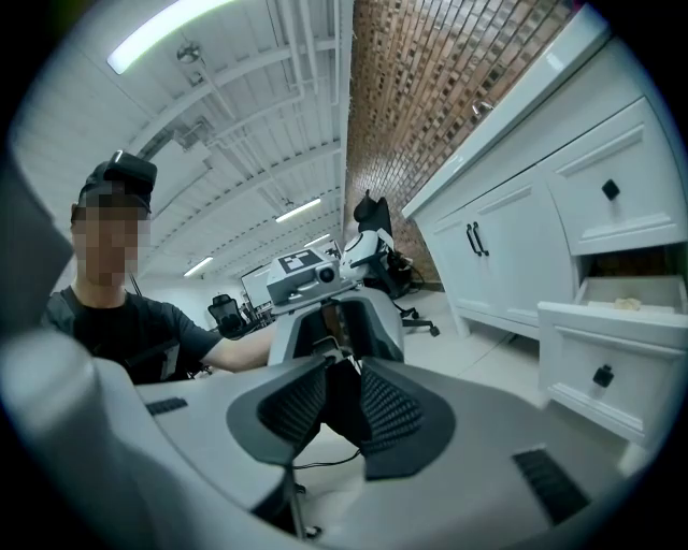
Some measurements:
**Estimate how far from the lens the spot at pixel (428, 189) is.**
about 53.5 cm

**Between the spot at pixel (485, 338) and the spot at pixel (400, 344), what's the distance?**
about 90.3 cm

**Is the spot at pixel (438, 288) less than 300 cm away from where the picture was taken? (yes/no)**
yes

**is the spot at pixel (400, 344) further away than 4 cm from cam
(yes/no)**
yes

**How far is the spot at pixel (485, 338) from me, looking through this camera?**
about 63.0 cm

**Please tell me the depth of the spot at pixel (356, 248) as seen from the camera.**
about 100.5 cm

